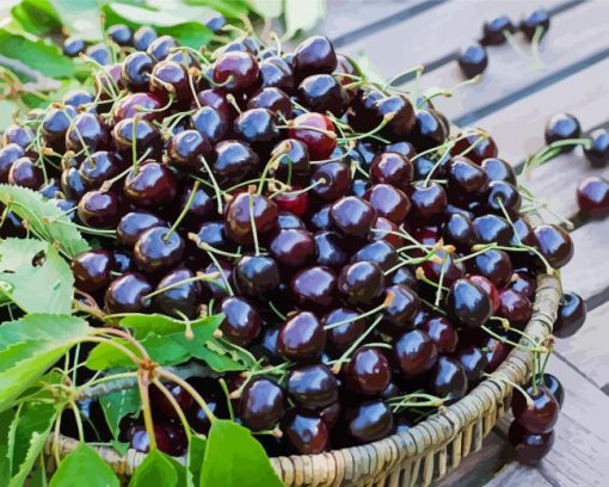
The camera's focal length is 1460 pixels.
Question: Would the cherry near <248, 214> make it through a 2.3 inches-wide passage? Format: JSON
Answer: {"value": true}

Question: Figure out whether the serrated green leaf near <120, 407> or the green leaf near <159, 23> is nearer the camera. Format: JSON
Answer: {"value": "serrated green leaf"}

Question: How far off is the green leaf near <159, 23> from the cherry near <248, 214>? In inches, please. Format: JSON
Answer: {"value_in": 13.8}

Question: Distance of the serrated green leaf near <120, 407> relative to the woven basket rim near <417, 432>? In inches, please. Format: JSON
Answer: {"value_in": 5.7}

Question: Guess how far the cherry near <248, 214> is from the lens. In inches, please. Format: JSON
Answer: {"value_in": 28.3}

